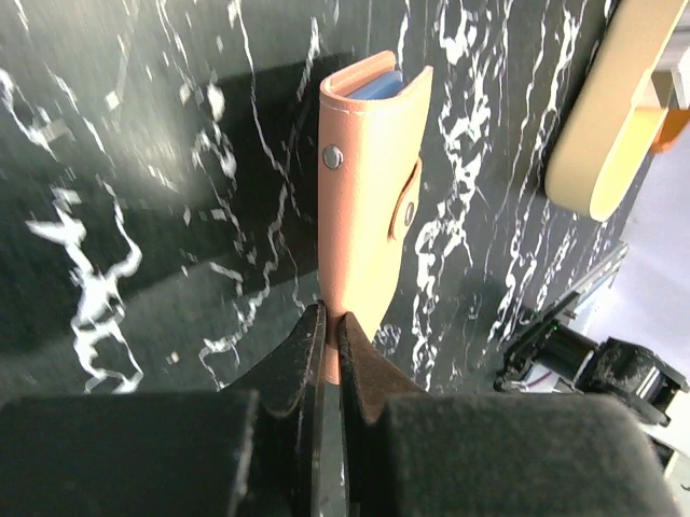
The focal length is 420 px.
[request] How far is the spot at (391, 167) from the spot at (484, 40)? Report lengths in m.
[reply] 0.150 metres
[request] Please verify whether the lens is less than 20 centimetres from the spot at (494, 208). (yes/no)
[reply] No
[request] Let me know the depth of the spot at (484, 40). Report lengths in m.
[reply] 0.222 metres
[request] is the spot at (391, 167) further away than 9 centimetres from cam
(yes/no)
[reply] Yes
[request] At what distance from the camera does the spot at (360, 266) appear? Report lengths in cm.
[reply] 13.2 centimetres
